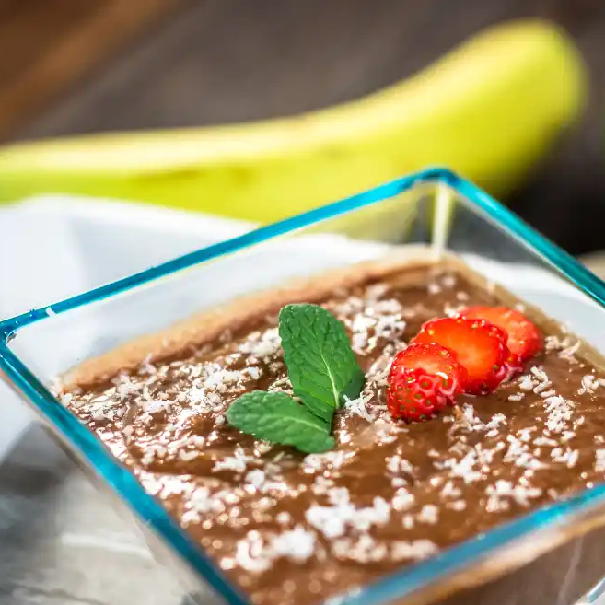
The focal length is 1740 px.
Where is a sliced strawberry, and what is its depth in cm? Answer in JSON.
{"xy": [471, 349], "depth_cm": 34.5}
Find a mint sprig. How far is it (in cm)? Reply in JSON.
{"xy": [308, 381], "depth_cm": 34.2}
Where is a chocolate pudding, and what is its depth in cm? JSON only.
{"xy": [388, 475], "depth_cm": 32.5}
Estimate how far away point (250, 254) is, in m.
0.379
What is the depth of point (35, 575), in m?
0.376
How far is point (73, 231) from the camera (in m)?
0.427
